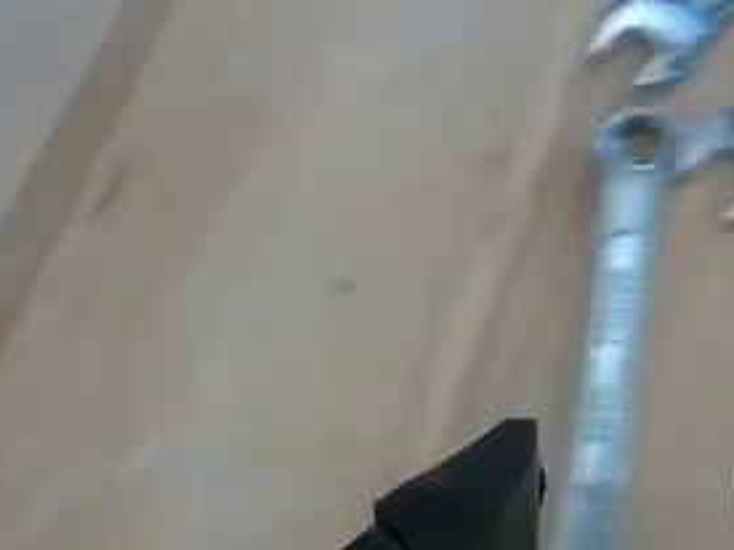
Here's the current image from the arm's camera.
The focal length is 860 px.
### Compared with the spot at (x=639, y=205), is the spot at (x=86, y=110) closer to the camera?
no

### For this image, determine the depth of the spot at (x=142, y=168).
20.1 centimetres

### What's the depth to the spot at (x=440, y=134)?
18.7 centimetres

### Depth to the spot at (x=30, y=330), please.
19.4 centimetres

